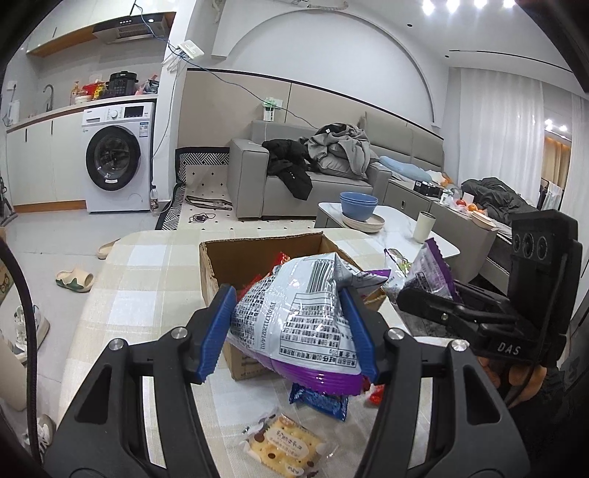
<question>Point to the open cardboard box.</question>
<answer>(235, 257)</answer>
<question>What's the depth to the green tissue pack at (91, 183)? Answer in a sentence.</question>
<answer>I'd need a view that shows the green tissue pack, and this one doesn't.</answer>
<question>distance camera the worktop at (140, 279)
Answer in a sentence.</question>
<answer>Relative to the camera, the worktop at (140, 279) sits at a depth of 363 millimetres.</answer>
<question>Do you have the grey-and-purple snack bag in sight?</question>
<answer>Yes.</answer>
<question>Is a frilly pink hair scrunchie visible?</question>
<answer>No.</answer>
